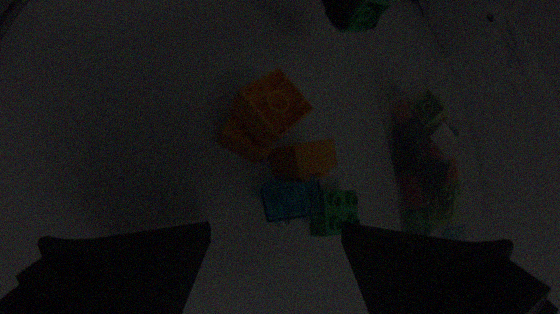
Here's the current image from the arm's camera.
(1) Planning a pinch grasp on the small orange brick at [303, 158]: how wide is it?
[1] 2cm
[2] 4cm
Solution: [1]
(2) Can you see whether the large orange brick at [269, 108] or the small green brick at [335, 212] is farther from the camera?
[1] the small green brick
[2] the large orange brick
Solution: [1]
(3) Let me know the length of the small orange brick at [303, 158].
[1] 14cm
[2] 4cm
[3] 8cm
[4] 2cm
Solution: [2]
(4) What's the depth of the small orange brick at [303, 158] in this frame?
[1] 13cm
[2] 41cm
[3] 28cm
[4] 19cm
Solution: [1]
